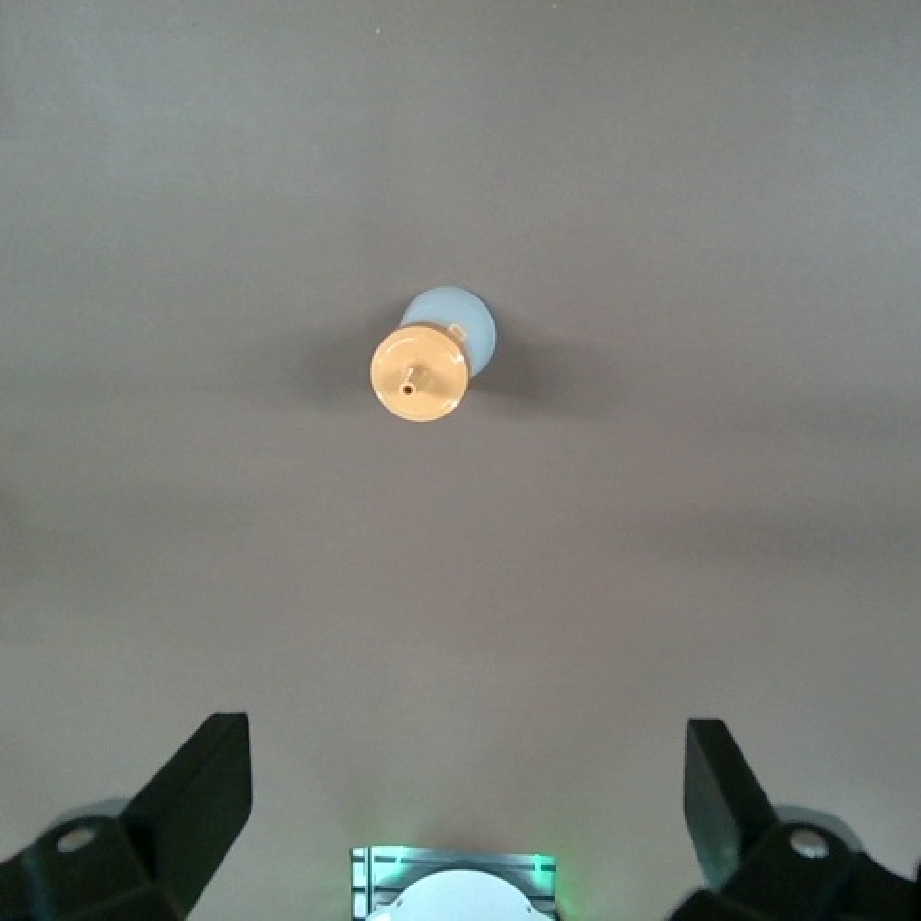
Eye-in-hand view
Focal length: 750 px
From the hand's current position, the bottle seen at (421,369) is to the left.
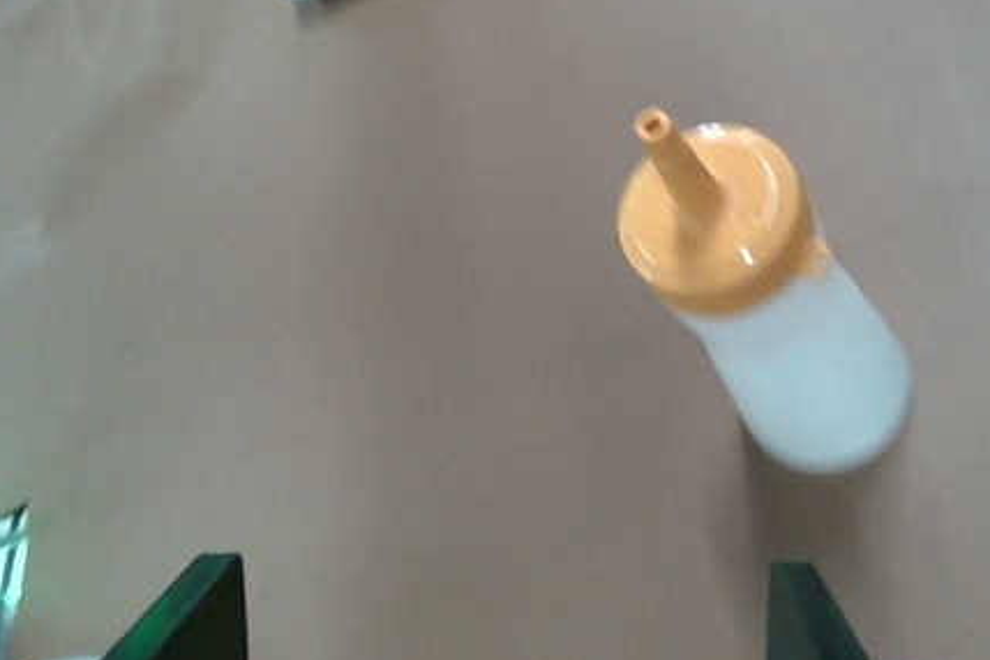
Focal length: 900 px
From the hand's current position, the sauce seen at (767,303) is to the right.
